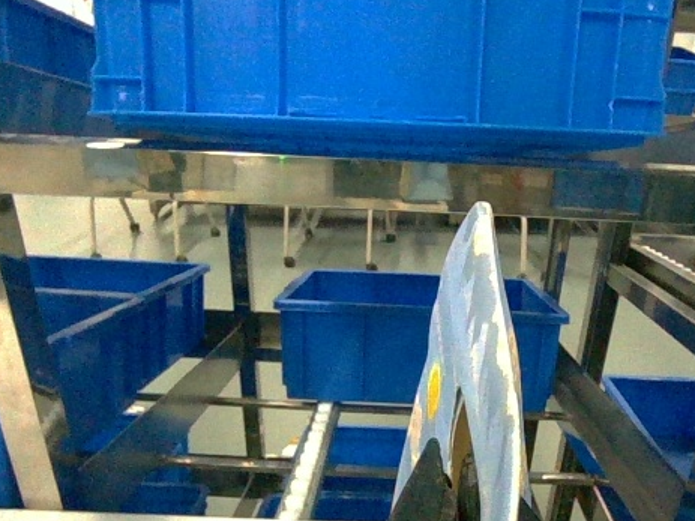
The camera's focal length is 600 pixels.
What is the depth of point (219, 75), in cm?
39.9
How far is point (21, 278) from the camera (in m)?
0.49
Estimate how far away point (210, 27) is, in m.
0.39
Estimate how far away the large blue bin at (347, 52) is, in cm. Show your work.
True size ≈ 37.9 cm
Opposite edges: (98, 52), (665, 52)
Size in the image = 665 - 98 = 567 px
Distance from the camera = focal length × true size / size in the image = 600 × 37.9 / 567 = 40.1 cm
